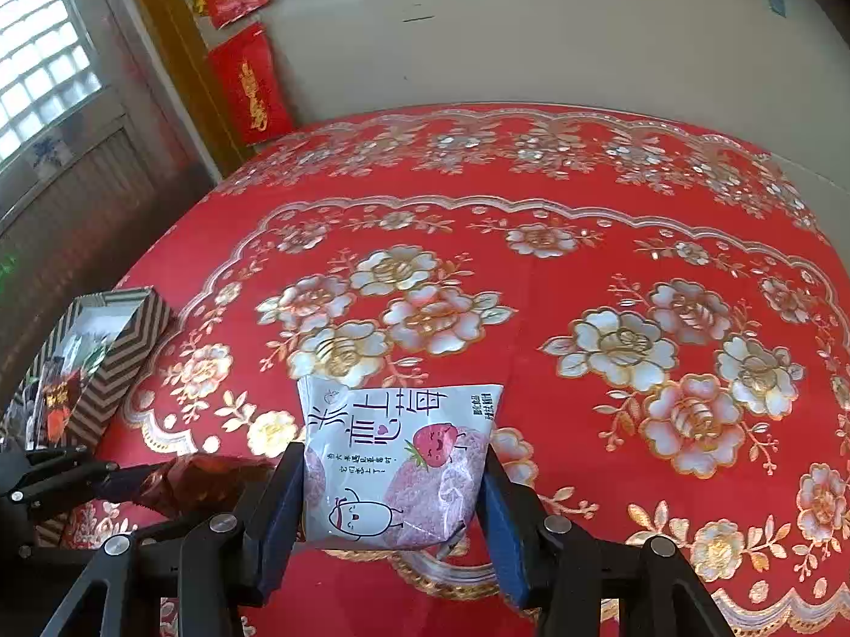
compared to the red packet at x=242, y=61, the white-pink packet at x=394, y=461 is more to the right in this shot.
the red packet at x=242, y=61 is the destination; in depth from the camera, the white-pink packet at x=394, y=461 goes farther
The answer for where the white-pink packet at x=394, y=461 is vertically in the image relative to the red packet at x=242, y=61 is down.
